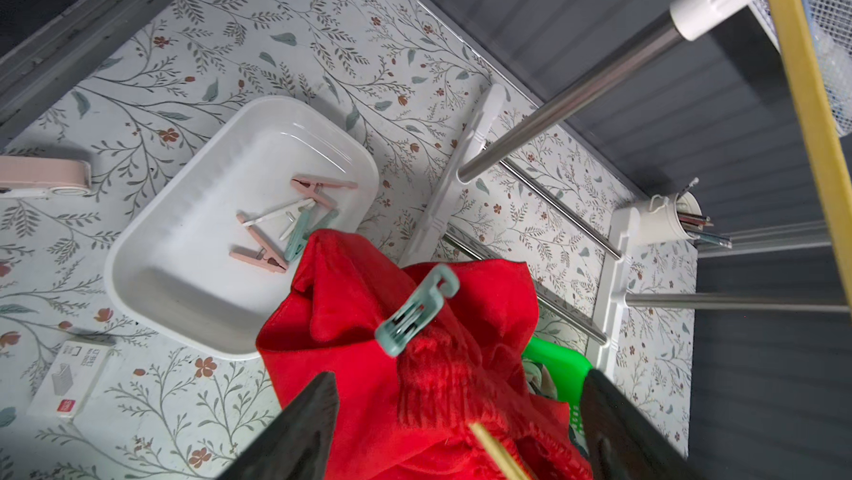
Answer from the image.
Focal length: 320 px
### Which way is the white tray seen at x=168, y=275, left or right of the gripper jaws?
That's left.

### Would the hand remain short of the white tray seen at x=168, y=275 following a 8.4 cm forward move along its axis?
Yes

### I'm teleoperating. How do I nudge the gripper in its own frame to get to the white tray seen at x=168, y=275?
It's 29.3 cm to the left, 11.9 cm down and 19.8 cm forward in the gripper's frame.

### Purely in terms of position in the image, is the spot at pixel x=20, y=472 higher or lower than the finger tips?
In the image, the spot at pixel x=20, y=472 appears lower than the finger tips.

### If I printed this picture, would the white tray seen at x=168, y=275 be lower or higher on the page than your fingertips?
The white tray seen at x=168, y=275 is higher in the picture.

